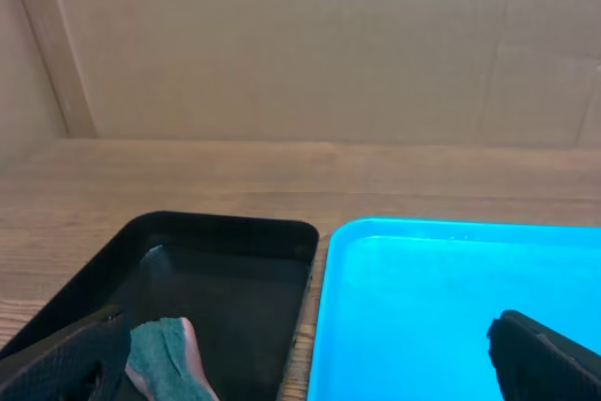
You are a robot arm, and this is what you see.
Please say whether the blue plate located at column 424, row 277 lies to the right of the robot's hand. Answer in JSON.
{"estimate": true}
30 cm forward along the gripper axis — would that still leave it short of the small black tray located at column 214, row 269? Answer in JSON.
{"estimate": false}
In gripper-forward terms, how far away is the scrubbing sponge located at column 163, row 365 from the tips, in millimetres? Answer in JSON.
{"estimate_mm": 97}
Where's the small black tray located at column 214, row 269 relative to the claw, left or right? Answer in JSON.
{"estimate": "left"}
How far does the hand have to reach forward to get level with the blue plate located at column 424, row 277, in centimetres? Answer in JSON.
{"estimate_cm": 19.9}
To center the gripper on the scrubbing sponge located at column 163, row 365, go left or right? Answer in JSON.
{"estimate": "left"}
